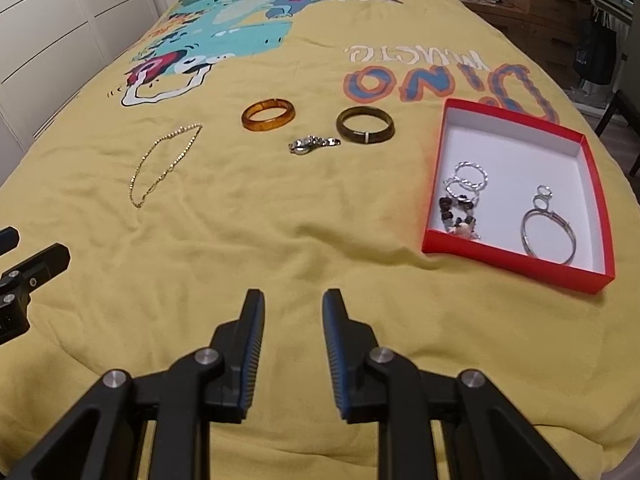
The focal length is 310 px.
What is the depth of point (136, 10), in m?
1.463
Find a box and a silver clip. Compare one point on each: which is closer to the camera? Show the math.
Box: pixel (523, 152), depth ≈ 30.0 cm
Silver clip: pixel (307, 143), depth ≈ 36.6 cm
Depths: 30.0 < 36.6
Answer: box
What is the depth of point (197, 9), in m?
1.186
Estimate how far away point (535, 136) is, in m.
0.294
